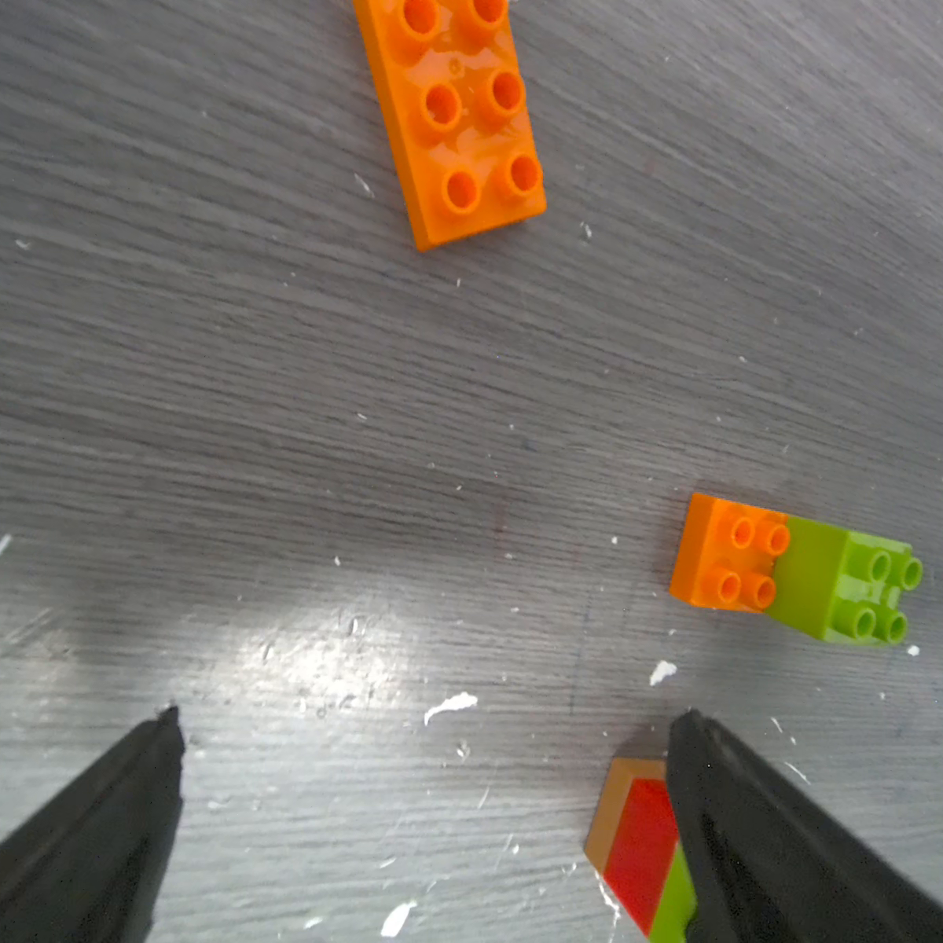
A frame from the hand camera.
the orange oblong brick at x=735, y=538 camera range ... 16 centimeters
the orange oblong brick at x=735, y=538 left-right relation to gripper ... right
